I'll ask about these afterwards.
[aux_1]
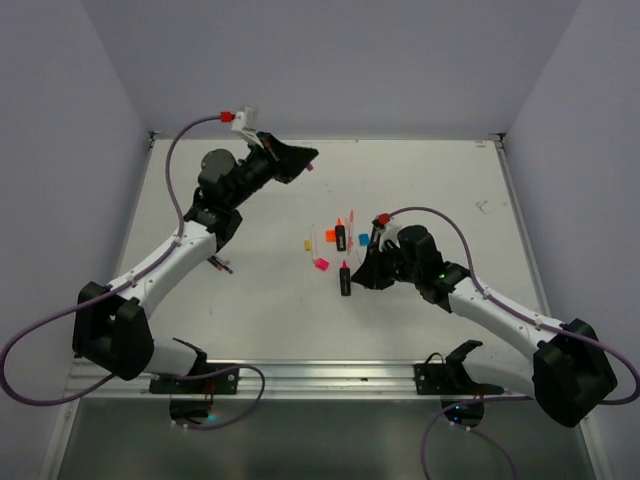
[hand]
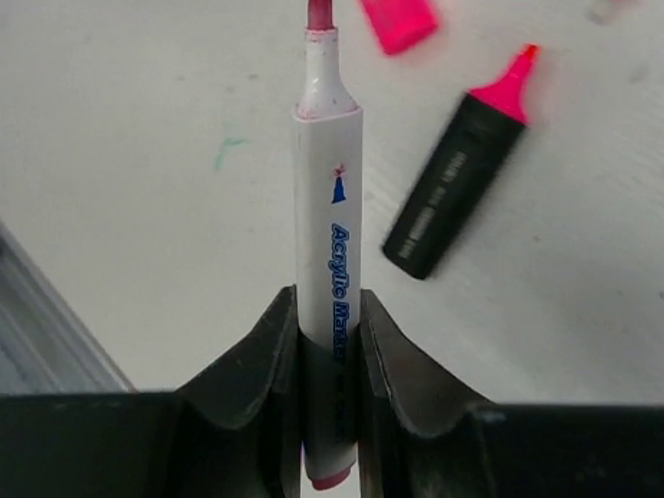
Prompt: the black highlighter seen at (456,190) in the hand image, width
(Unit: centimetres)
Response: roughly 2.5 cm

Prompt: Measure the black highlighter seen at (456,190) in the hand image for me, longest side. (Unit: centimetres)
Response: 9.8 cm.

